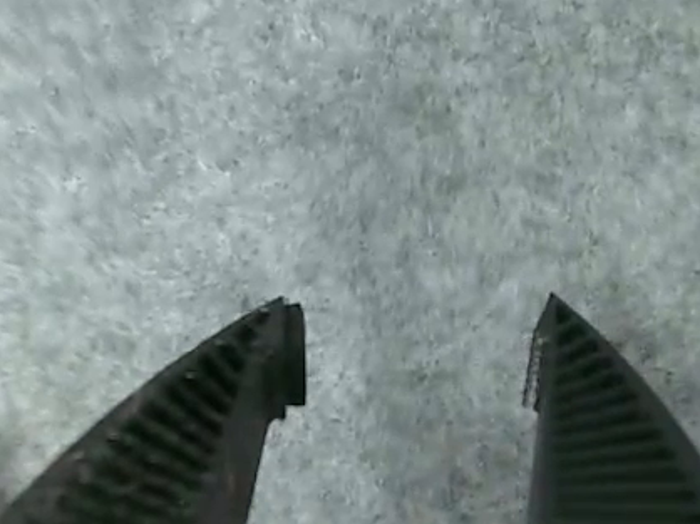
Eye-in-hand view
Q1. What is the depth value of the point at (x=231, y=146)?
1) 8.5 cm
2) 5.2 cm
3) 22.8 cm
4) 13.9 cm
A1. 4

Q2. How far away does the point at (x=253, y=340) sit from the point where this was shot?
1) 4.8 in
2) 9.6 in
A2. 1

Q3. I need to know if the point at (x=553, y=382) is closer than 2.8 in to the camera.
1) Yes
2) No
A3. 2

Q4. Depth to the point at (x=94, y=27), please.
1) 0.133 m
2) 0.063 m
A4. 1

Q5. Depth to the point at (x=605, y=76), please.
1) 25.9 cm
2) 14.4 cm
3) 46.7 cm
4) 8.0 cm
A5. 2

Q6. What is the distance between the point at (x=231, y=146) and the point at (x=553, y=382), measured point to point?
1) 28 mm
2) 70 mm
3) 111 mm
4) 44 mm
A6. 2

